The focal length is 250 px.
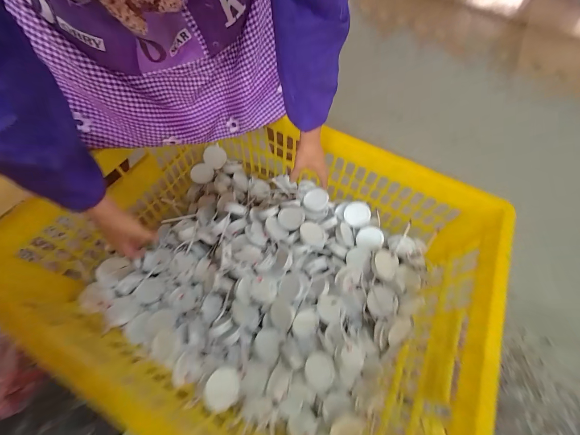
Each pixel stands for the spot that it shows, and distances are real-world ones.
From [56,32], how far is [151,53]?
4.79 inches

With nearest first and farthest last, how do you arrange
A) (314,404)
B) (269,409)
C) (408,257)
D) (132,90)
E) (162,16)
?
(162,16) < (132,90) < (269,409) < (314,404) < (408,257)

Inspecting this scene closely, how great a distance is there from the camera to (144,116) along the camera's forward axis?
49.5 cm

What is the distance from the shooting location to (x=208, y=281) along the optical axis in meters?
0.682

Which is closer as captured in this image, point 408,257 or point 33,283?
point 33,283

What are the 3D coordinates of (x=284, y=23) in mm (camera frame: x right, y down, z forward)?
(-6, -242, 316)

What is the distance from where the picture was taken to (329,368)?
1.971ft

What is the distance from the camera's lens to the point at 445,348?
0.467 m

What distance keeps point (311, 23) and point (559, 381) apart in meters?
1.120

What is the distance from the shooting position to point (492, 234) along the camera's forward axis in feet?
1.619

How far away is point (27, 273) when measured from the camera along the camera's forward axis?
49.8 centimetres

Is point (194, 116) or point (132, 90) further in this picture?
point (194, 116)

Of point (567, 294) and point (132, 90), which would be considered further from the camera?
point (567, 294)

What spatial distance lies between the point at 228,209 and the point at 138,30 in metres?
0.434

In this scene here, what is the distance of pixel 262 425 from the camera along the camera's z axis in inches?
21.58

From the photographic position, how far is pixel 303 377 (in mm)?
575

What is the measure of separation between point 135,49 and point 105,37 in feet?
0.135

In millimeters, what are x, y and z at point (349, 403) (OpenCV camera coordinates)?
(137, 429, 582)

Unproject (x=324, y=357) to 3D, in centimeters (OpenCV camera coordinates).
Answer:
(8.3, 33.8, 60.9)

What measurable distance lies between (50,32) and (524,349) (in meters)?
1.342

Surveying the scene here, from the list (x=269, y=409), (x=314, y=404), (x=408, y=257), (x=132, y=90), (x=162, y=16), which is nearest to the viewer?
(x=162, y=16)

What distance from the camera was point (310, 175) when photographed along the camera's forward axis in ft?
2.485

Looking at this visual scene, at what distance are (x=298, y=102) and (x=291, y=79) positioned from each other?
4.0 centimetres
